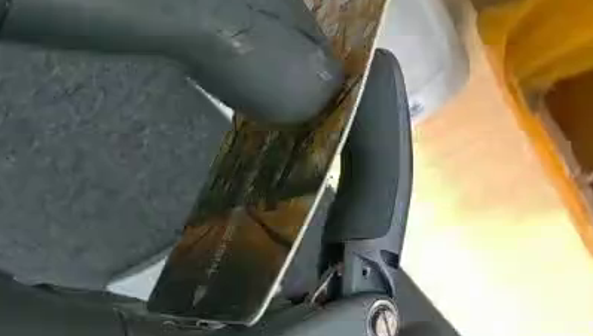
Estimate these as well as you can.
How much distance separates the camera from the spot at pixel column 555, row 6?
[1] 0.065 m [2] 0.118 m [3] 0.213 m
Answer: 3
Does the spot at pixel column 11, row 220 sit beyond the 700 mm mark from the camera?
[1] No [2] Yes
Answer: 2
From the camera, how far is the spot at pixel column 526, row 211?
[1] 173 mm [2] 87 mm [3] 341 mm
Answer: 3
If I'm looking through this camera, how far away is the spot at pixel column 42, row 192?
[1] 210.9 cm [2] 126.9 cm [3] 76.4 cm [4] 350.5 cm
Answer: 2
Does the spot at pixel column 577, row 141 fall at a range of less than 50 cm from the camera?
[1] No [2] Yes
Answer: 2
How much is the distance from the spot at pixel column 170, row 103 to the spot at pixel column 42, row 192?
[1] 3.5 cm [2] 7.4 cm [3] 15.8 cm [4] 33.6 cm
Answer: 4
